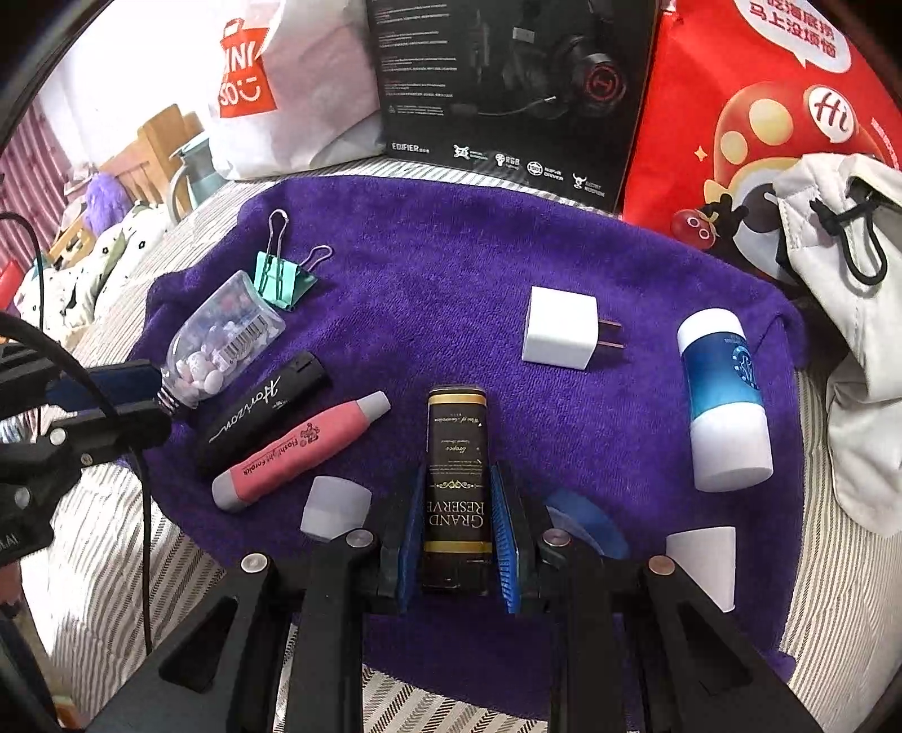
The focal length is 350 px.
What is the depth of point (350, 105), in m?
0.220
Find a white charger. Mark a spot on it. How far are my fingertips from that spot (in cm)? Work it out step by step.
Where the fingertips would meet: pixel (460, 479), depth ≈ 12.9 cm
White charger: pixel (562, 322), depth ≈ 13.1 cm
Forward = object depth - fingertip depth = 13.1 - 12.9 = 0.2 cm
Right of the fingertips ≈ 4.0 cm
Down from the fingertips ≈ -6.1 cm
Distance = sqrt(forward^2 + right^2 + down^2) = sqrt(0.2^2 + 4.0^2 + (-6.1)^2) = 7.3 cm
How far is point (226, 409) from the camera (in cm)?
14.4
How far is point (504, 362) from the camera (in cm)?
15.2
